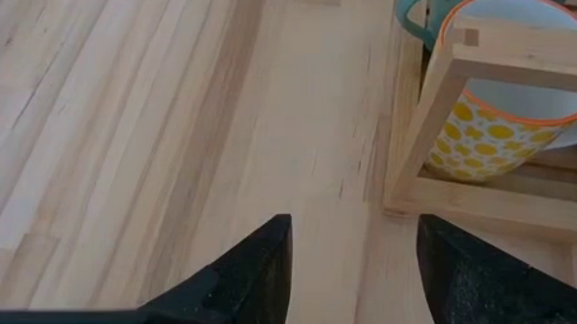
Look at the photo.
Please report how much more distance separates the camera from the point at x=142, y=213 than from the point at x=567, y=94. Measure in cm. Reply in plain English. Answer: 11 centimetres more distance.
Estimate the camera's range to the point at x=566, y=174. Measure in cm. Reply in plain English. Answer: About 28 centimetres.
Can you see whether the point at x=517, y=90 or the point at x=539, y=205 is farther from the camera? Reply in plain English. Answer: Probably the point at x=539, y=205.
